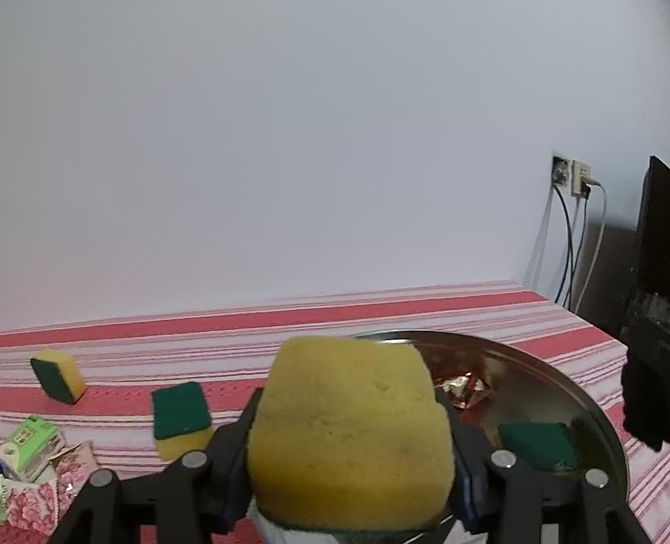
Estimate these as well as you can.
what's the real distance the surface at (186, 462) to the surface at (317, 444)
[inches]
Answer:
I'd say 1.4 in.
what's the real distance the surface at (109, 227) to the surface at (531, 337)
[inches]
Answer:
I'd say 25.4 in.
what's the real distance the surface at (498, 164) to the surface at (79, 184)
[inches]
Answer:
I'd say 28.0 in.
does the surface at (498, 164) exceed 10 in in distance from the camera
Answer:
Yep.
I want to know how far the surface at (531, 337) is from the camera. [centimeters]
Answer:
That's 42.0 cm.
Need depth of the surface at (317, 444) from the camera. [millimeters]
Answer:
Estimated at 74 mm.
